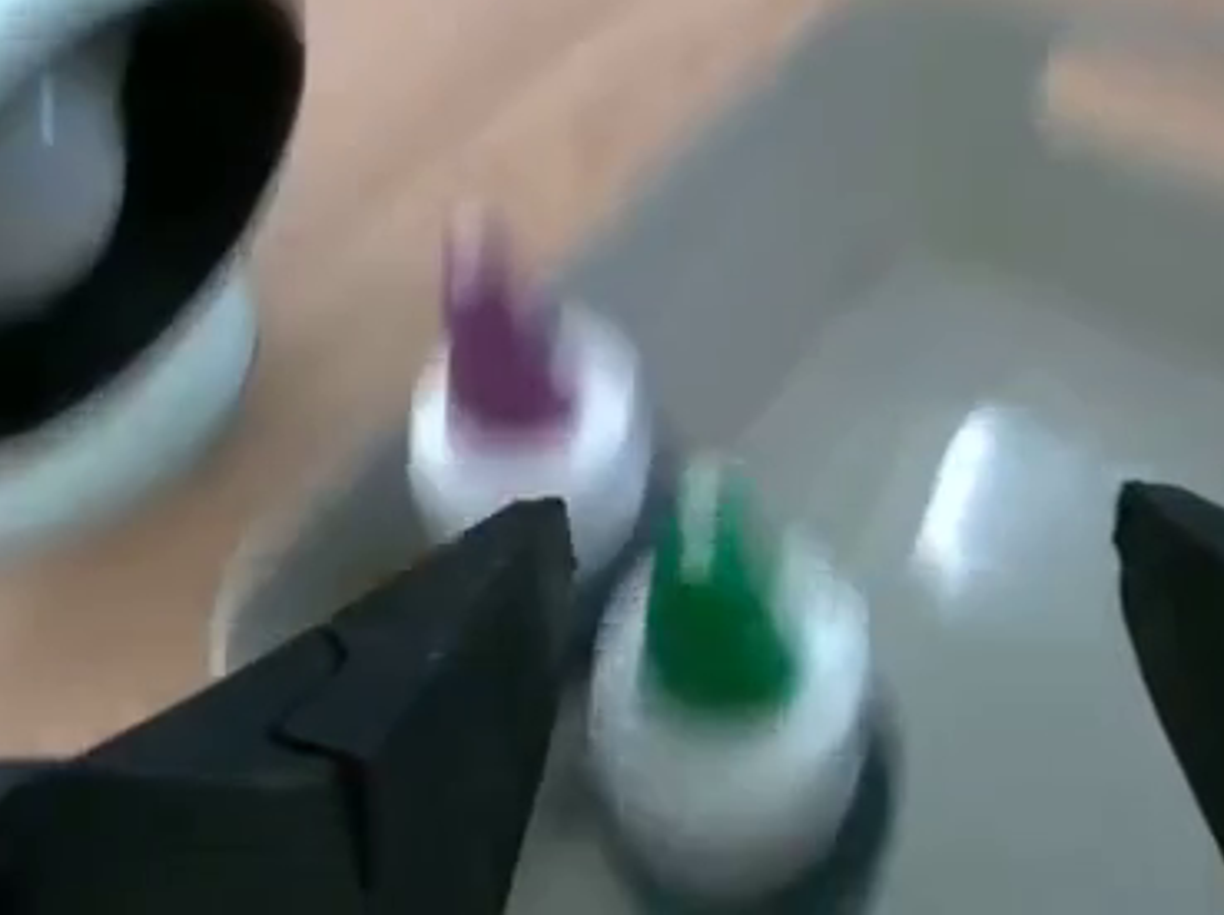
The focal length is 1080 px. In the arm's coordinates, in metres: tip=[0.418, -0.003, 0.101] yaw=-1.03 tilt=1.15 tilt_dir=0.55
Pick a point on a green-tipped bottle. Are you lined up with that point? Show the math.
Green-tipped bottle: pixel (718, 654)
Where the gripper would land, going straight down: (812, 884)
Offset right in the image ≈ -0.012 m
Offset up in the image ≈ -0.017 m, after correcting for the viewing angle (in raw pixels, the point is above the landing spot)
Image right, in the arm's axes = (cos(yaw), sin(yaw)) = (cos(-1.03), sin(-1.03)) = (0.515, -0.857)
Image up, in the arm's axes = (-sin(yaw), cos(yaw)) = (0.857, 0.515)
Move = offset right * image right + offset up * image up = -0.012 * (0.515, -0.857) + (-0.017) * (0.857, 0.515) = (-0.021, 0.002) m
Target = tip + move = (0.418, -0.003) + (-0.021, 0.002) = (0.397, -0.001) m
Length of the move = sqrt((-0.021)^2 + 0.002^2) = 0.021 m
Lined up (within 0.02 m)? 0.021 >= 0.02, so no
